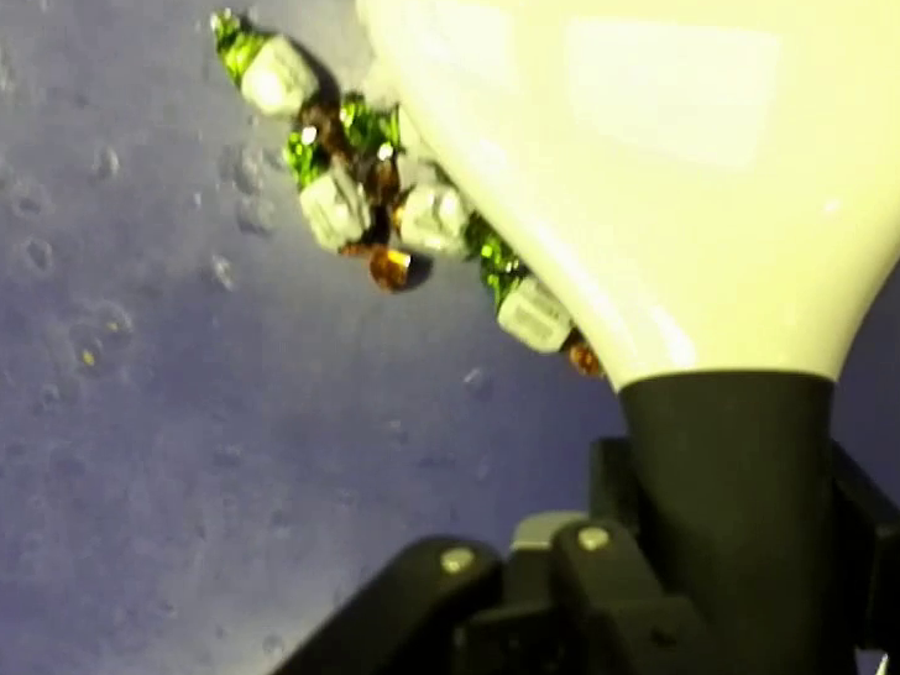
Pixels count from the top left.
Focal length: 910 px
Question: To stop the candy near <267, 66> from being pushed sideways into the black handle, which side of the candy near <267, 66> should a stopper go on, left or right, as the camera sees it?
Answer: right

Question: Scanning the photo from the right edge inward, does the candy near <267, 66> show up later than the black handle?
Answer: yes

Question: Compared with the black handle, does the candy near <267, 66> have more room between it and the photo's bottom edge?
Answer: yes

Question: Would the lens need a longer focus distance for the black handle than for the candy near <267, 66>?
Answer: no

